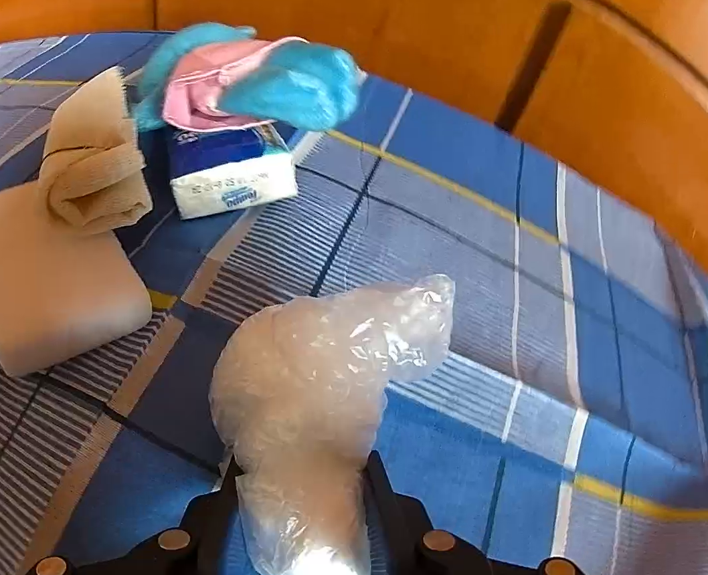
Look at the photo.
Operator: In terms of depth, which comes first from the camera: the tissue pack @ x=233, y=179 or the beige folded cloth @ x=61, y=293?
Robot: Of the tissue pack @ x=233, y=179 and the beige folded cloth @ x=61, y=293, the one in front from the camera's view is the beige folded cloth.
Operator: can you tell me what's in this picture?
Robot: a gripper is at a crumpled clear plastic bag on a blue checked fabric, with a tissue pack, a beige cloth and some pink and teal items further back.
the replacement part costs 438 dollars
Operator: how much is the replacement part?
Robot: 438 dollars
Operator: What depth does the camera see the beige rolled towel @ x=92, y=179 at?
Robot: From where the picture was taken, the beige rolled towel @ x=92, y=179 is about 11.8 centimeters away.
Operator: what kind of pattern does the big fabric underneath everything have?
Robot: plaid with stripes
